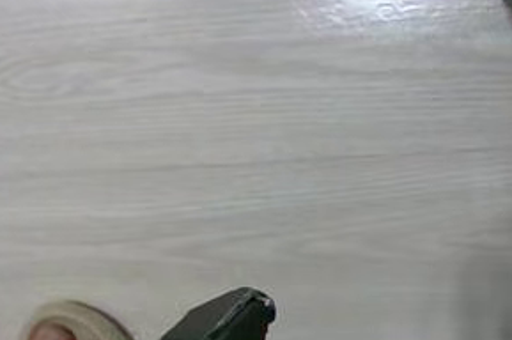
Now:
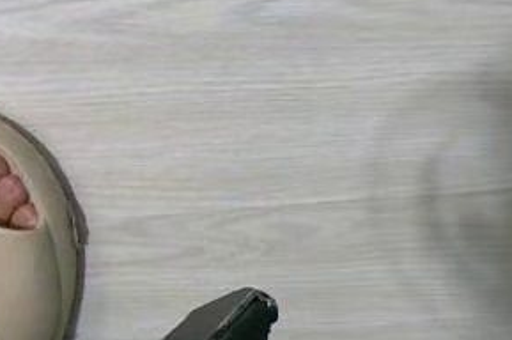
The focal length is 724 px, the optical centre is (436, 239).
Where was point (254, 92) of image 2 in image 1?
[293, 304]
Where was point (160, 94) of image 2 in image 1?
hidden
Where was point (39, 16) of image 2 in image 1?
[143, 245]
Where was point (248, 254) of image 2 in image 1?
out of view
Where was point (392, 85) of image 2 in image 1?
[396, 302]
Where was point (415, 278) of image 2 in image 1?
out of view
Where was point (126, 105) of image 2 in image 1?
hidden
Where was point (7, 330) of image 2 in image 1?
out of view
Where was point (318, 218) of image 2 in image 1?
out of view
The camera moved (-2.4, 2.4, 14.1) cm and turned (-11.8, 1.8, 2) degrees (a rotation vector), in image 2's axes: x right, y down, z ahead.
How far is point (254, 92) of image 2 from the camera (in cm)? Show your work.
Same point in image 1: (293, 304)
Lens distortion: small
Without the rotation = (293, 304) rotated by (11.8, -1.8, -2) degrees = (269, 160)
Disparity in y = 160 − 92 = 68 px
Pixels from centre = 160 − 239 = -79 px
Depth = (focal length × move down − pixels from centre × move ahead) ÷ disparity = (724 × 2.4 − (-79) × 14.1) ÷ 68 = (1737.6 − (-1113.9)) ÷ 68 = 2851.5 ÷ 68 = 41.9 cm
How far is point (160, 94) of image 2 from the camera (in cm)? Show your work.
Same point in image 1: hidden, so can't triangulate
Depth ≈ 42.7 cm
